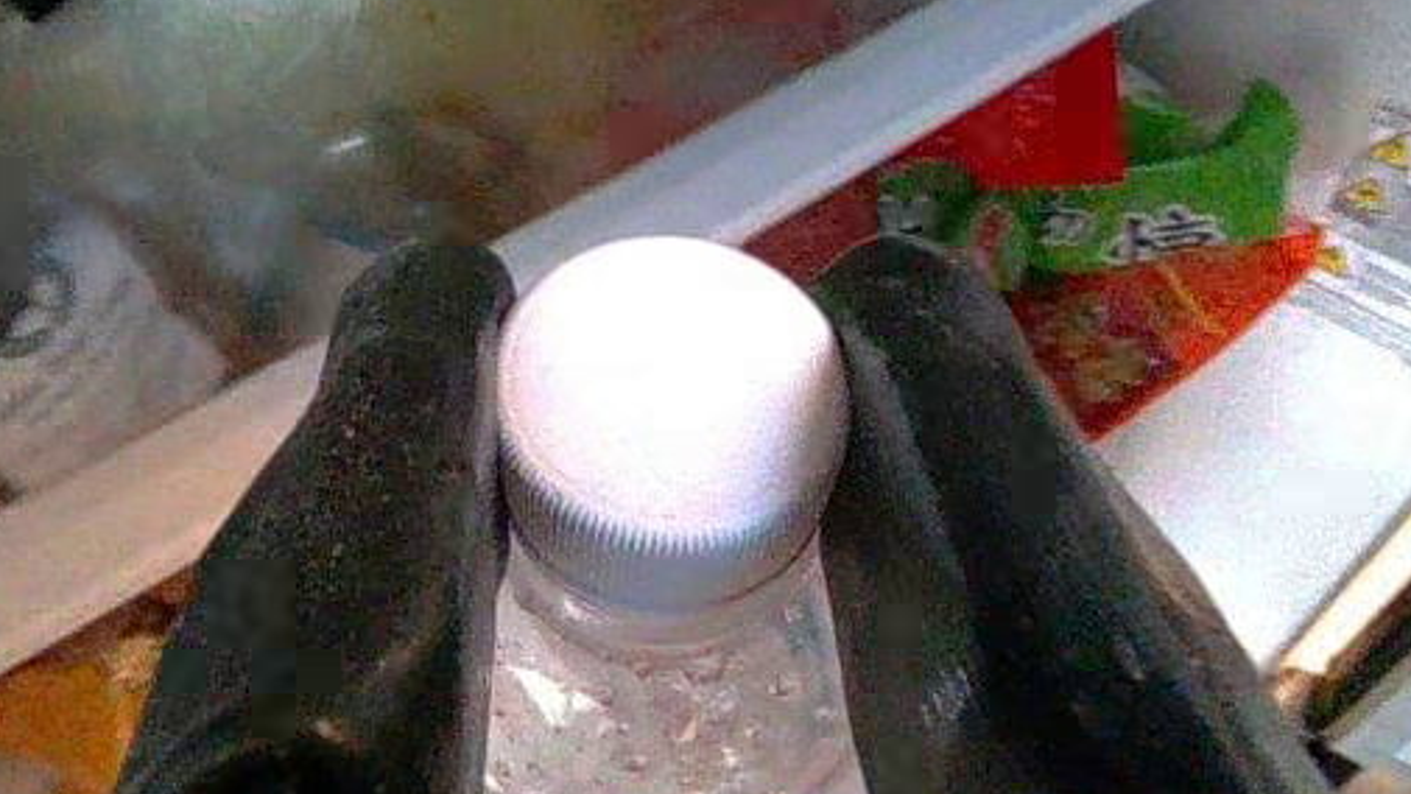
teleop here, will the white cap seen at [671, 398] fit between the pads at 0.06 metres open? Yes
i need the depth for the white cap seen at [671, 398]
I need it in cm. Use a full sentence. The distance between the lens and the white cap seen at [671, 398] is 8.2 centimetres.
